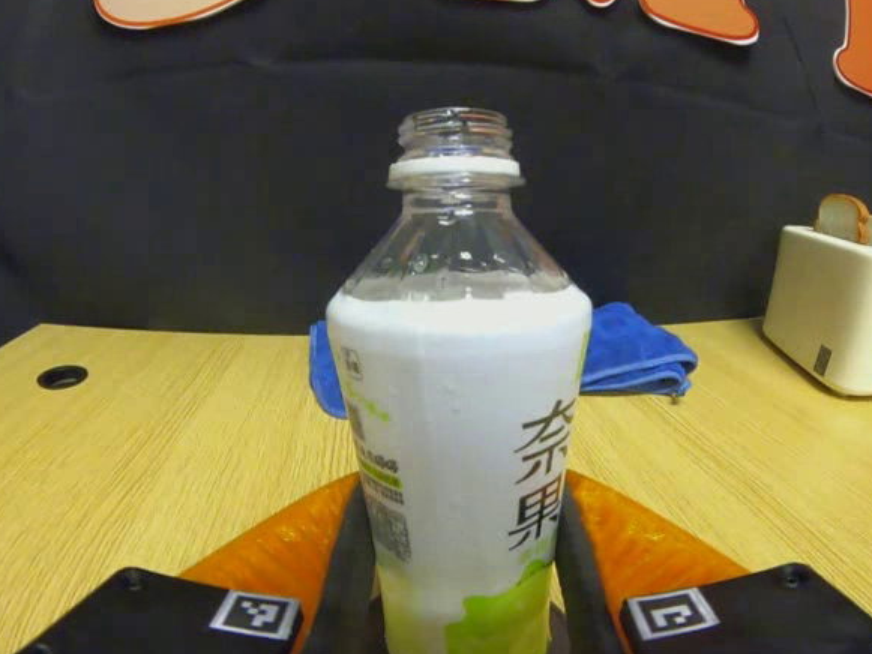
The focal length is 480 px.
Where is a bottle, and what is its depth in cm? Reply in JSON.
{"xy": [457, 312], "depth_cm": 8.2}
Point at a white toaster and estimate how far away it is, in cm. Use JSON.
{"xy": [851, 297], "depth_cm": 36.2}
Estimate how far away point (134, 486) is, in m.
0.229
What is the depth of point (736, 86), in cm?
45.3
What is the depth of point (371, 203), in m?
0.473
